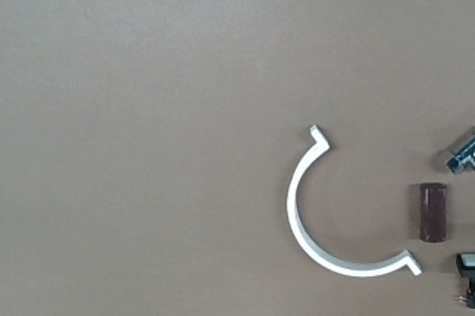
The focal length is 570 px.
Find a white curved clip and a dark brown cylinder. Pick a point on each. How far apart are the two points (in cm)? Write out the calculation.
White curved clip: at (337, 265), depth ≈ 63.5 cm
Dark brown cylinder: at (431, 191), depth ≈ 60.7 cm
Offset across the image ≈ 13.0 cm
Depth offset = 63.5 - 60.7 = 2.8 cm
Straight-line distance = sqrt(offset across the image^2 + depth offset^2) = sqrt(13.0^2 + 2.8^2) = 13.3 cm
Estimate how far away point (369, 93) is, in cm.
61.8
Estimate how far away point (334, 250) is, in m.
0.651
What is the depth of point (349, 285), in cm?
65.7
